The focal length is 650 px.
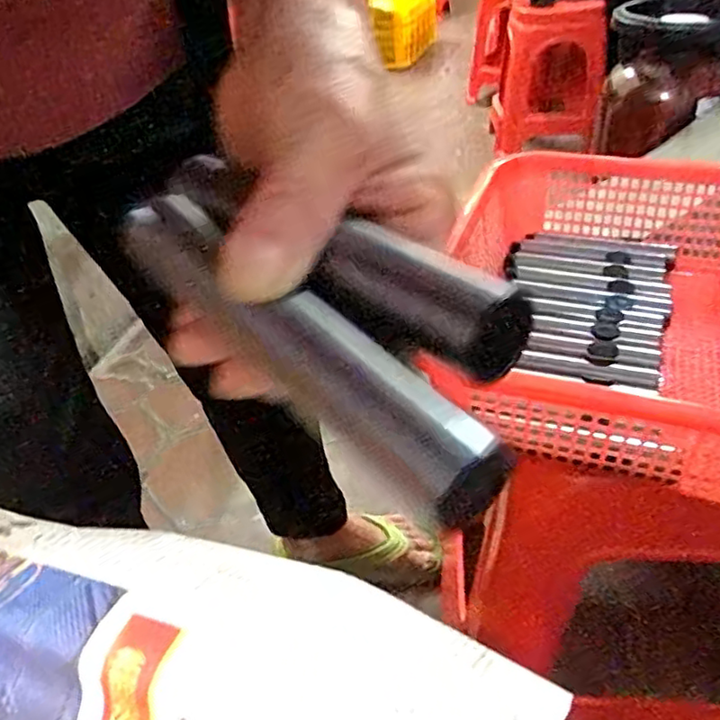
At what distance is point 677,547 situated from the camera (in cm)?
45.8

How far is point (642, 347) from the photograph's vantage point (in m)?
0.51

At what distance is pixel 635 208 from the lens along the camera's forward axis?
2.158ft

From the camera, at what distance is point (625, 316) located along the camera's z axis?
55.3 centimetres

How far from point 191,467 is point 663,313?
96.8cm

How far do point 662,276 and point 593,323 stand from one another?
107 millimetres

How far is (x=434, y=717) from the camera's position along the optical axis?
0.614 feet

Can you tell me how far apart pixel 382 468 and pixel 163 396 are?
1217mm

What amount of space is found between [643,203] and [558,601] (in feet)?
1.30

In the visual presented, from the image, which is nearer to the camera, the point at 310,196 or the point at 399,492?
the point at 399,492

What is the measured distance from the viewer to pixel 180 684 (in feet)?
0.69

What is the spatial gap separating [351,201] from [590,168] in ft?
1.83

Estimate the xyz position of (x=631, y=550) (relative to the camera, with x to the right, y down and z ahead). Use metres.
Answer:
(0.204, 0.143, 0.477)

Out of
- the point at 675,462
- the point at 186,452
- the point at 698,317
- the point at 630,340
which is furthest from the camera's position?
the point at 186,452

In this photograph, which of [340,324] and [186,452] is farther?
[186,452]

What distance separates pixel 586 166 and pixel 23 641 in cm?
64.3

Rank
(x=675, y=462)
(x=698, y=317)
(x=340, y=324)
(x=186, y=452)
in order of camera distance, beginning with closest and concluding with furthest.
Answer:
(x=340, y=324) → (x=675, y=462) → (x=698, y=317) → (x=186, y=452)

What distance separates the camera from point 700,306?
0.59 meters

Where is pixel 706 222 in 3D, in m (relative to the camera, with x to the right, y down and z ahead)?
(0.341, -0.135, 0.630)

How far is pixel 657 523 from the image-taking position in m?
0.45

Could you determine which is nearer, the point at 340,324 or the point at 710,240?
the point at 340,324

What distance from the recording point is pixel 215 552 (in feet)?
0.93

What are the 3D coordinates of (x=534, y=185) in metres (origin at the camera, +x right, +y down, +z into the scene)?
(0.187, -0.187, 0.693)
